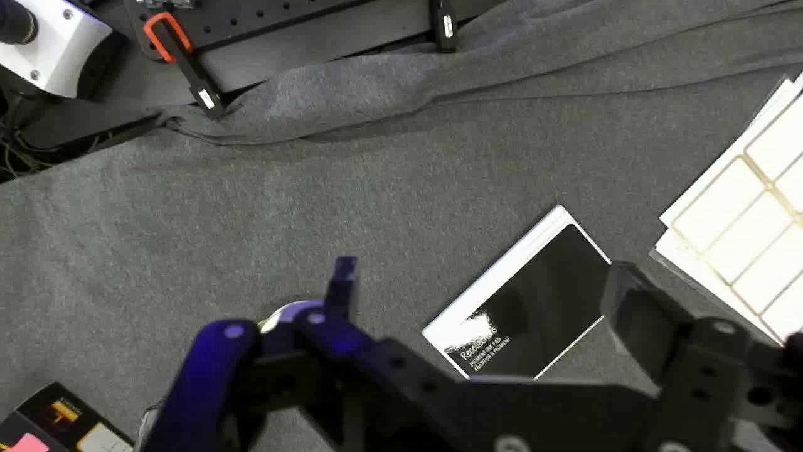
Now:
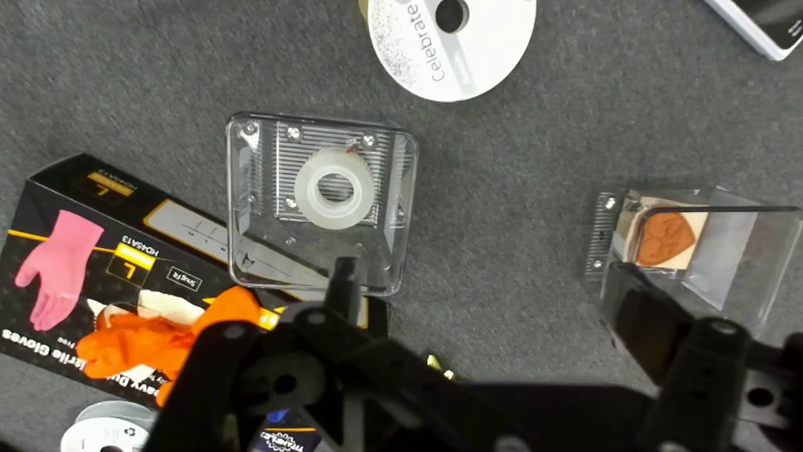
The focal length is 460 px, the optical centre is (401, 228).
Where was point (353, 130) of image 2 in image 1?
hidden
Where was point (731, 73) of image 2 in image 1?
hidden
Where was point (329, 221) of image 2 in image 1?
out of view
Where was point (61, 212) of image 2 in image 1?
[26, 434]
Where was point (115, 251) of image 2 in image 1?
out of view
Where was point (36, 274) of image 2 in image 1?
out of view
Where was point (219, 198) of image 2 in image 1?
[136, 425]
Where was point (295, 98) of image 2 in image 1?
hidden
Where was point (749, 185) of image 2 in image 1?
out of view
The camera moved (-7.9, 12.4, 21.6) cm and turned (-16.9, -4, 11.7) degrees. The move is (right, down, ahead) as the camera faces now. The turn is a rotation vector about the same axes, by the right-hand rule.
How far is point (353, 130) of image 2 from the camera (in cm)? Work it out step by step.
Same point in image 1: hidden, so can't triangulate
Estimated depth ≈ 31.4 cm
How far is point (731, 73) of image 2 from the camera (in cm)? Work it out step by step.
Same point in image 1: hidden, so can't triangulate
Estimated depth ≈ 31.6 cm
